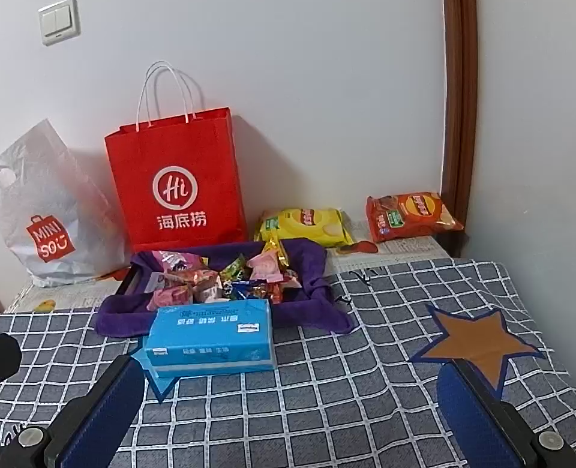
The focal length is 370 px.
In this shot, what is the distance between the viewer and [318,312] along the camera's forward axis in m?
0.502

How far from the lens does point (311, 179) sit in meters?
0.778

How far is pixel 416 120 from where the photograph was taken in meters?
0.736

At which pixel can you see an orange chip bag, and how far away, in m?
(410, 215), 0.740 m

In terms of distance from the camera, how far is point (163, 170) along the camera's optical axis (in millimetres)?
628

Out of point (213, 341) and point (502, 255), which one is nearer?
point (213, 341)

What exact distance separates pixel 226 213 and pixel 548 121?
1.903 feet

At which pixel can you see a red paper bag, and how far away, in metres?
(179, 184), 0.643 metres

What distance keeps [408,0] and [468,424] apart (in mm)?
769

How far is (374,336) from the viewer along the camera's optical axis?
474mm

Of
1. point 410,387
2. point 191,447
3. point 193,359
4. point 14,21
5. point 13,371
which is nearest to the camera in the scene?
point 13,371

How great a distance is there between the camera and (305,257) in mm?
637

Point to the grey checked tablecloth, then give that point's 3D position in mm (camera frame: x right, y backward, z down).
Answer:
(344, 418), at (60, -357, 196)

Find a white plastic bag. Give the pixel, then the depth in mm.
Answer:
(50, 208), 581 mm

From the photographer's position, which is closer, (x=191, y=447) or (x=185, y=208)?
(x=191, y=447)

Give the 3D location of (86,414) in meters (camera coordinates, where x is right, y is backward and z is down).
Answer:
(-0.050, -0.073, 0.044)

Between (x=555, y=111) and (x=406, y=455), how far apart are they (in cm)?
51.7

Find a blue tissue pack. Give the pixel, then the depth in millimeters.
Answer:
[212,335], 424 millimeters

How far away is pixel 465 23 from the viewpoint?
593 mm

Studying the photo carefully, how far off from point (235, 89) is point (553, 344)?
73.4 centimetres

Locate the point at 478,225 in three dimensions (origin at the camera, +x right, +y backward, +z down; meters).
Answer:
(0.415, -0.732, -0.022)

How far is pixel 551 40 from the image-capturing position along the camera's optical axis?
0.395m

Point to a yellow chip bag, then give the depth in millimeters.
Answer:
(305, 223), 732 millimeters
